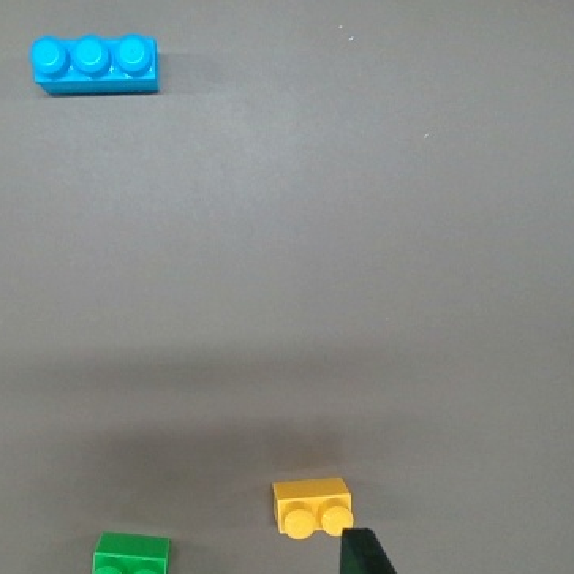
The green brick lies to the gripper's left.
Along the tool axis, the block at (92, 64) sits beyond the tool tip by thirteen inches.
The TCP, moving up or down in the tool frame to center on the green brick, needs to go seven inches down.
